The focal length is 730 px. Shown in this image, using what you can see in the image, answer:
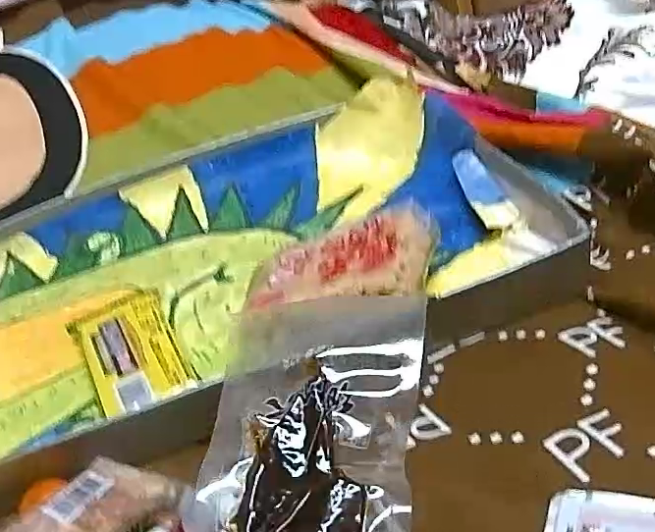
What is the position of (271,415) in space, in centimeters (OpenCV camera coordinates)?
(-1.3, 3.5, 17.0)

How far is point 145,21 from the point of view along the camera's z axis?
2.199 ft

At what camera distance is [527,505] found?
24.2cm

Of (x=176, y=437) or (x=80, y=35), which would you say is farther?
(x=80, y=35)

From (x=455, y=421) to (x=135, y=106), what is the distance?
0.414 metres

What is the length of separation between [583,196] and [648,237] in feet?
0.191

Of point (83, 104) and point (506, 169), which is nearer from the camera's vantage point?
point (506, 169)

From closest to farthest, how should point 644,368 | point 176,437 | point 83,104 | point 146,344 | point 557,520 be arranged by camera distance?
point 557,520
point 644,368
point 176,437
point 146,344
point 83,104

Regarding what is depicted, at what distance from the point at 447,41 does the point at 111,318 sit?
1.451 ft

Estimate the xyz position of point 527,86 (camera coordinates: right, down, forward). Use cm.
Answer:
(15.8, -14.7, 55.8)

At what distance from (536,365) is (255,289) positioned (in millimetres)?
157

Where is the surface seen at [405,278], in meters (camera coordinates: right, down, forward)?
(0.036, 0.005, 0.342)

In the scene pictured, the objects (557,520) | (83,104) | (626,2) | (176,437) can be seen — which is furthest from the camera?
(83,104)

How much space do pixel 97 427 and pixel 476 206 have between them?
0.824 feet

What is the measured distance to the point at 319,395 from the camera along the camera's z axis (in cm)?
17.2

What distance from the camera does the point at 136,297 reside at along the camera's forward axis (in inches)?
16.57

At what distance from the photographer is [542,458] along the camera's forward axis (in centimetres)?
26.3

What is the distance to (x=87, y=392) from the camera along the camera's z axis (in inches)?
14.83

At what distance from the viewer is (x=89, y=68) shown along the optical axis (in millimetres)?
623

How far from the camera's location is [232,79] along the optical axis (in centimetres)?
61.1

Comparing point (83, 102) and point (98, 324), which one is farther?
point (83, 102)

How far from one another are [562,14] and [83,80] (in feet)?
1.365

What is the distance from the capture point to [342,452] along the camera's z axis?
0.161 metres
